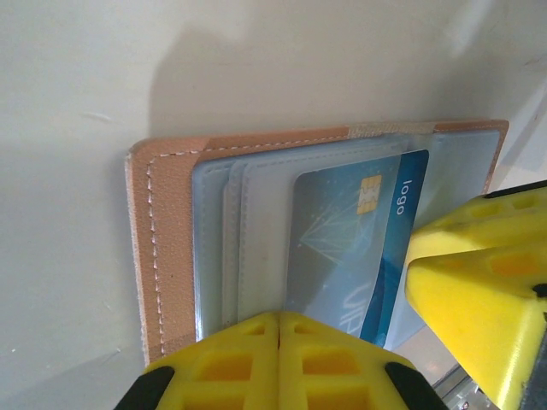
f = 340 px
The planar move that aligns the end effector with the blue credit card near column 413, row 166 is 4.3cm to the right and 3.6cm up.
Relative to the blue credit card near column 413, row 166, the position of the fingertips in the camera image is lower.
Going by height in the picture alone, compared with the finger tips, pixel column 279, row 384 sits lower.
